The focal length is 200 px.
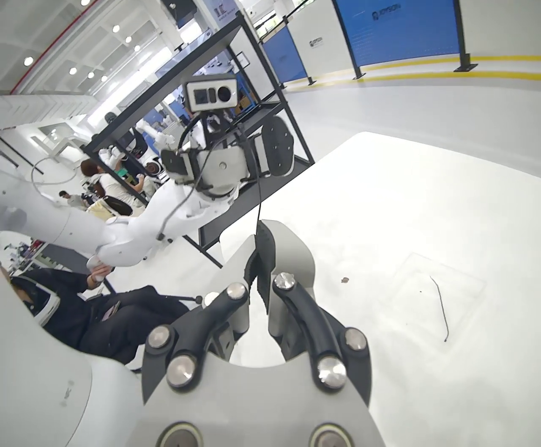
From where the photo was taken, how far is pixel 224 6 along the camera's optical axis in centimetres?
328.4

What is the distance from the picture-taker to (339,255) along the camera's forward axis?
15.91 inches

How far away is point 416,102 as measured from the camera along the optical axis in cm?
172.5

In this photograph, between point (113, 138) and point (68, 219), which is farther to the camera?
point (113, 138)

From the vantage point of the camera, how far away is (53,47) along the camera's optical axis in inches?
116.94

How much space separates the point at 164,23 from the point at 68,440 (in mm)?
5881

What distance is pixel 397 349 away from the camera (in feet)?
0.86

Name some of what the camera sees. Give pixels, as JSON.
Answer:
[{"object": "zip tie", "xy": [259, 211]}]

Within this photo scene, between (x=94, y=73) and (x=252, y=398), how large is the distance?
668.0cm

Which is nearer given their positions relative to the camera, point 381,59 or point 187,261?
point 187,261

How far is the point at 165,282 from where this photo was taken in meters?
1.94

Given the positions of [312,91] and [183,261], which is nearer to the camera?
[183,261]

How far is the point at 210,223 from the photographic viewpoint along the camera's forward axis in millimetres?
1240

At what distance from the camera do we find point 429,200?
0.37m

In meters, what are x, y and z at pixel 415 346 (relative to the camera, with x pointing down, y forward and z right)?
(0.155, 0.252, 0.200)

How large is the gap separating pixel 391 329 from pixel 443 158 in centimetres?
38.3

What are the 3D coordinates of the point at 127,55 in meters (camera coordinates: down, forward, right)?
(-3.756, 4.227, -2.904)

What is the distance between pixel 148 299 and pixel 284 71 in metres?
4.76
